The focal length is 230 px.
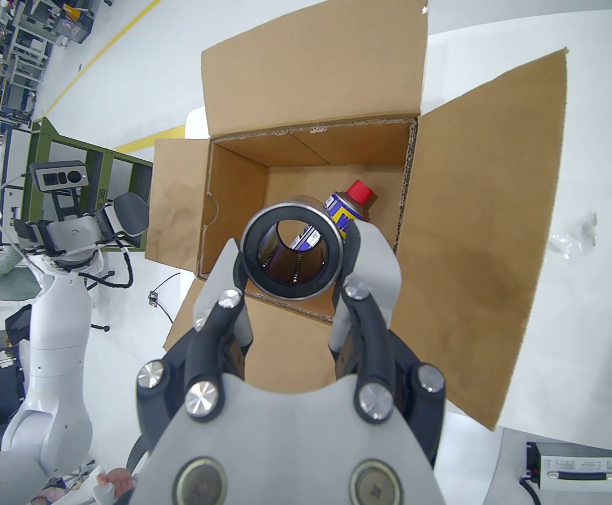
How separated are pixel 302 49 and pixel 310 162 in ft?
0.62

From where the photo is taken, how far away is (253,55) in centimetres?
28.4

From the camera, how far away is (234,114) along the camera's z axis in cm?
32.7

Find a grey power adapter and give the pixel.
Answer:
[569, 462]

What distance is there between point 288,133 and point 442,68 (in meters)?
0.27

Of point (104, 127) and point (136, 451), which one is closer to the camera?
point (136, 451)

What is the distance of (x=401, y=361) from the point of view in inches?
2.86

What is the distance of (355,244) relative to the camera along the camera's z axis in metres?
0.10

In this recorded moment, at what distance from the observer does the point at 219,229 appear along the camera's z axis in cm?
41.1

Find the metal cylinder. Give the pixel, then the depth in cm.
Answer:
[286, 273], 12.4 cm

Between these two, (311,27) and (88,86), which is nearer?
(311,27)

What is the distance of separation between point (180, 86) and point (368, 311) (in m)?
2.40

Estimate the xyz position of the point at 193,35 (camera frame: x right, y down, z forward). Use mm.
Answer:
(-855, -1731, 1779)

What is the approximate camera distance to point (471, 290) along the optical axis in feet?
0.48

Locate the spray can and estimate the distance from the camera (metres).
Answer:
[351,202], 0.349 metres

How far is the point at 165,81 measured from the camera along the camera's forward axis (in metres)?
1.94

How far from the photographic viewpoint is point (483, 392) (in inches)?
5.09

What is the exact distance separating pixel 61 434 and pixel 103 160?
1.51 meters

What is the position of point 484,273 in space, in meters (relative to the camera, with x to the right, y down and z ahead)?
(0.120, 0.019, 0.138)

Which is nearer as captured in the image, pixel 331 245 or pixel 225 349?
pixel 225 349
